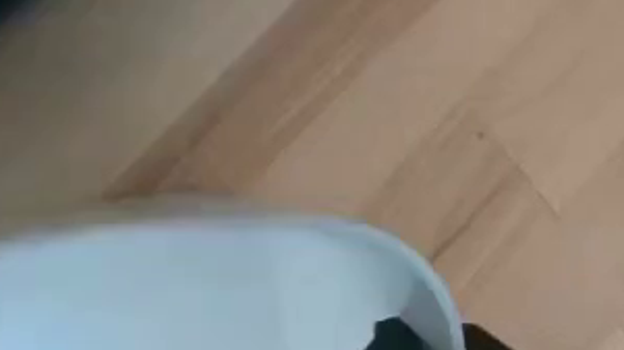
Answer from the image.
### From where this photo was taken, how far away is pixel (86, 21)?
15 centimeters

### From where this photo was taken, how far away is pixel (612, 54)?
19 centimeters

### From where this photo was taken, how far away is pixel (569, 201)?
19 centimeters

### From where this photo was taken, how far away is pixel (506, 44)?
18 centimeters

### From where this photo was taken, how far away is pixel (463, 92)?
18 centimeters

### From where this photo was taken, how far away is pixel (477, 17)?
18 centimeters

